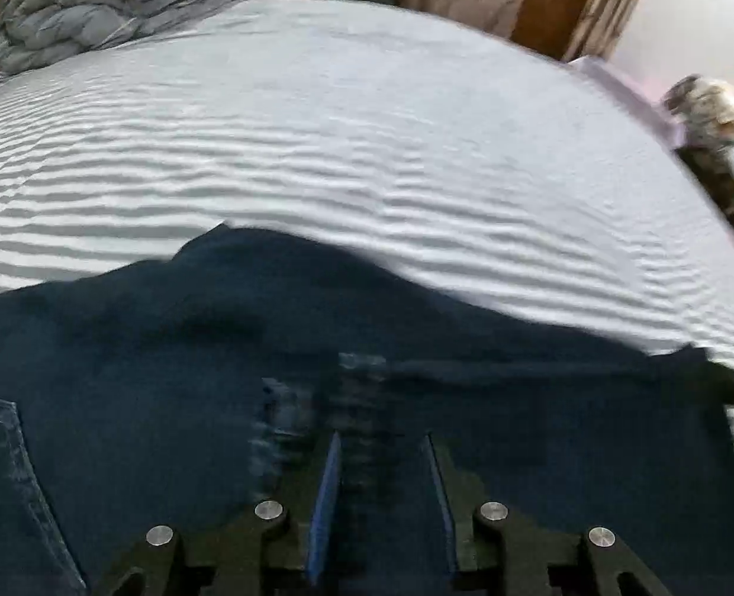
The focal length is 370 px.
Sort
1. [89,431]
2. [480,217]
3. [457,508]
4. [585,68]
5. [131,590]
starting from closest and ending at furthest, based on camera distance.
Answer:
[131,590]
[457,508]
[89,431]
[480,217]
[585,68]

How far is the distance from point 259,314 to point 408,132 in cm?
24.8

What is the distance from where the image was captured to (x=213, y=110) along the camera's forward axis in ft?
0.955

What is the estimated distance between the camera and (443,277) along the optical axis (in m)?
0.211

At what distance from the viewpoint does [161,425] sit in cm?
11.1

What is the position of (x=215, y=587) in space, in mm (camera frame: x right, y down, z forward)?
(-28, 50, 45)

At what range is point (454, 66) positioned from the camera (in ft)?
1.673

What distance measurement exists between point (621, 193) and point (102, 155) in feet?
1.838

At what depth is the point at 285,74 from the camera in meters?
0.365

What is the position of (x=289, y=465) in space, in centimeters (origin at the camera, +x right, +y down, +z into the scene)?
(-2.6, 5.5, 11.0)

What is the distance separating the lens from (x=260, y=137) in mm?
269

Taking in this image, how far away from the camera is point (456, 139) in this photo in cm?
32.6

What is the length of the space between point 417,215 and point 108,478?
0.739 feet

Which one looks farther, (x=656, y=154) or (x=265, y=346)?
(x=656, y=154)

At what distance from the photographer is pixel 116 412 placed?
4.30 inches

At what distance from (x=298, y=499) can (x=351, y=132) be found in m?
0.289

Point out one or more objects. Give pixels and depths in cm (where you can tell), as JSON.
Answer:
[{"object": "blurred leg hems", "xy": [359, 395]}, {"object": "grey-and-white striped bed", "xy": [316, 170], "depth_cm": 25.1}]

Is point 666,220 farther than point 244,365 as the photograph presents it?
Yes
